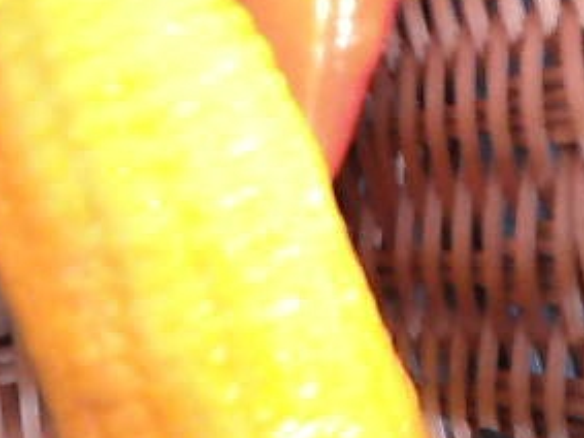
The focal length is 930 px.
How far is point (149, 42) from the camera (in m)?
0.110
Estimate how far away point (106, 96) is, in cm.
10.9
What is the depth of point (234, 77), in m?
0.114
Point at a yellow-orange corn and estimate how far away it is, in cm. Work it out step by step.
Location: (182, 360)
Edge pixels: (34, 365), (349, 245)
Size in the image = √((349 − 34)² + (365 − 245)²) = 337 px
Physical size ≈ 4.3 cm
Distance from the camera = focal length × physical size / size in the image = 930 × 4.3 / 337 = 11.9 cm
